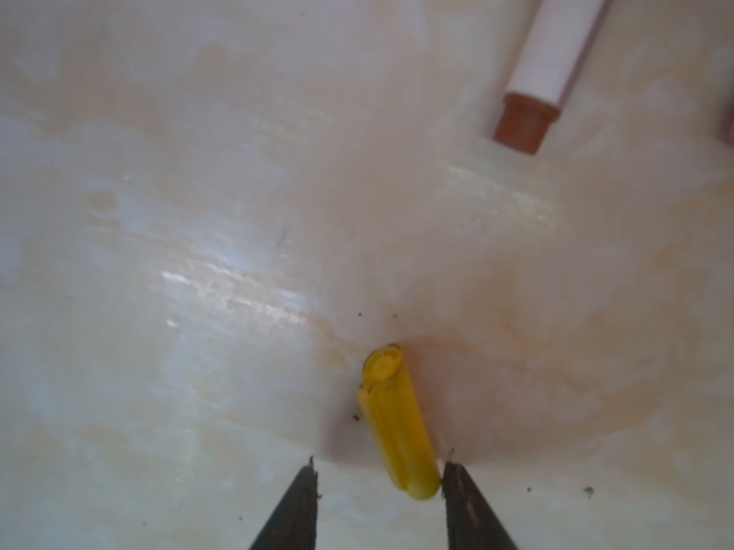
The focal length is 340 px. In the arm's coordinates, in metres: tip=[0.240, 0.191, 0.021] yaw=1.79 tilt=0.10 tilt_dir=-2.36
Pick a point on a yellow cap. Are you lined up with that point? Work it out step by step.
Yellow cap: pixel (386, 396)
Where the gripper would land: (377, 453)
Offset right in the picture: about 0.003 m
Offset up in the picture: about 0.026 m
Picture right, in the arm's axes = (cos(yaw), sin(yaw)) = (cos(1.79), sin(1.79)) = (-0.217, 0.976)
Picture up, in the arm's axes = (-sin(yaw), cos(yaw)) = (-0.976, -0.217)
Move = offset right * picture right + offset up * picture up = 0.003 * (-0.217, 0.976) + 0.026 * (-0.976, -0.217) = (-0.026, -0.003) m
New position = tip + move = (0.240, 0.191) + (-0.026, -0.003) = (0.214, 0.188) m
Distance to move = sqrt((-0.026)^2 + (-0.003)^2) = 0.026 m
Lined up (within 0.02 m)? 0.026 >= 0.02, so no
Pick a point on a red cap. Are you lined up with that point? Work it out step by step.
Red cap: pixel (528, 117)
Where the gripper would land: (377, 453)
Offset right in the picture: about 0.028 m
Offset up in the picture: about 0.086 m
Picture right, in the arm's axes = (cos(yaw), sin(yaw)) = (cos(1.79), sin(1.79)) = (-0.217, 0.976)
Picture up, in the arm's axes = (-sin(yaw), cos(yaw)) = (-0.976, -0.217)
Move = offset right * picture right + offset up * picture up = 0.028 * (-0.217, 0.976) + 0.086 * (-0.976, -0.217) = (-0.090, 0.009) m
New position = tip + move = (0.240, 0.191) + (-0.090, 0.009) = (0.150, 0.200) m
Distance to move = sqrt((-0.090)^2 + 0.009^2) = 0.090 m
Lined up (within 0.02 m)? 0.090 >= 0.02, so no
